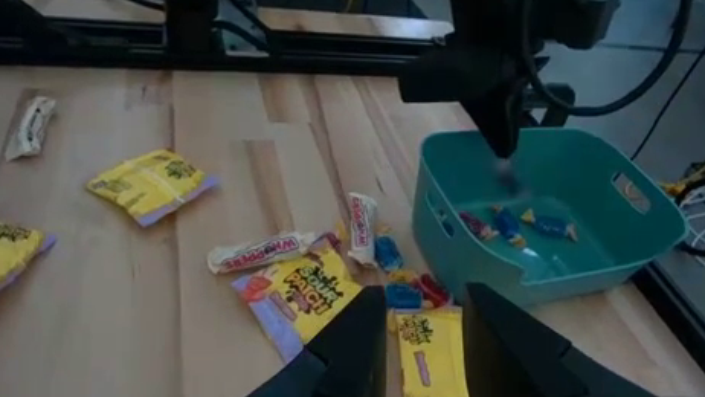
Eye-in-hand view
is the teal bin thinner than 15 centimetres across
No
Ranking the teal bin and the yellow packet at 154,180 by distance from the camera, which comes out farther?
The teal bin
